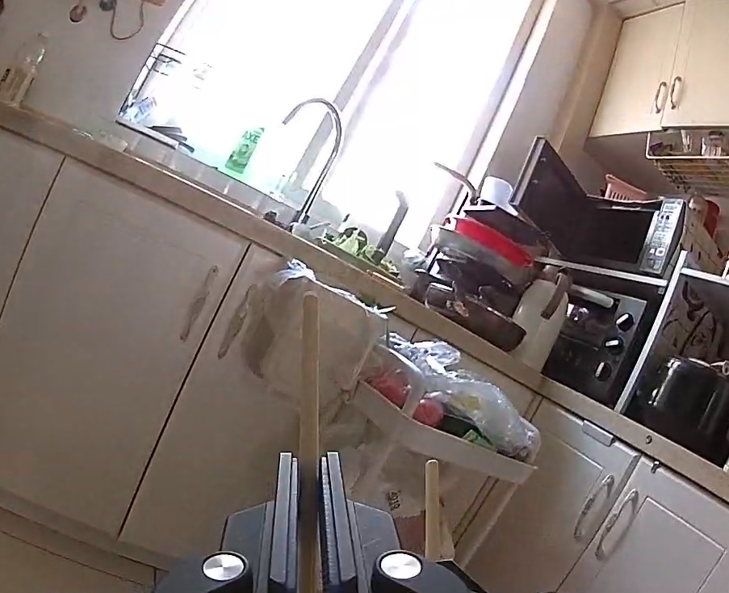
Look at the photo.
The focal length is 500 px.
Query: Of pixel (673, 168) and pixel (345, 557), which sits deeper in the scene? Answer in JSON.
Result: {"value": "pixel (673, 168)"}
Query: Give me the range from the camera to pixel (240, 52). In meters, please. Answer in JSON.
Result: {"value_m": 1.4}
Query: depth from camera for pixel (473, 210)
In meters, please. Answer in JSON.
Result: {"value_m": 1.4}
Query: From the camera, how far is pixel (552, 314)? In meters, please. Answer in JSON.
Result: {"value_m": 1.2}
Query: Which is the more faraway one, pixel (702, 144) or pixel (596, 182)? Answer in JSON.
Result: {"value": "pixel (596, 182)"}
